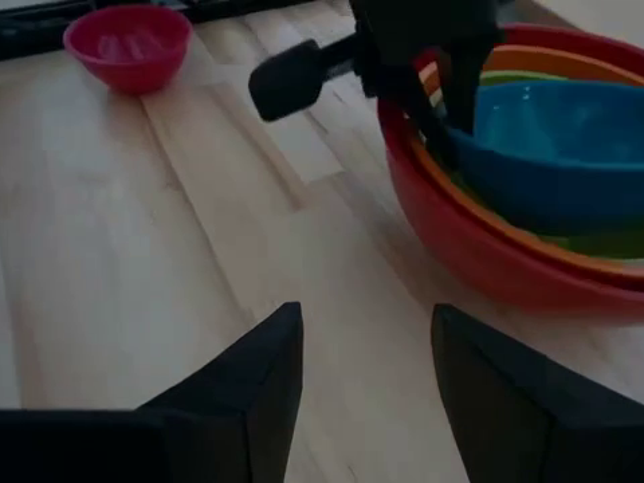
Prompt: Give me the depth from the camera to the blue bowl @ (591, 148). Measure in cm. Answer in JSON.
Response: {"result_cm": 30.4}

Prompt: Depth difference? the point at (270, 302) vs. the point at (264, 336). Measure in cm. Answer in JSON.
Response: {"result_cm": 21.3}

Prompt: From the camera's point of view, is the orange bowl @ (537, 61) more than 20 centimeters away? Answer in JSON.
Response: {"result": true}

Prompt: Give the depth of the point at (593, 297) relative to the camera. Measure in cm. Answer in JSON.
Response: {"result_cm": 20.1}

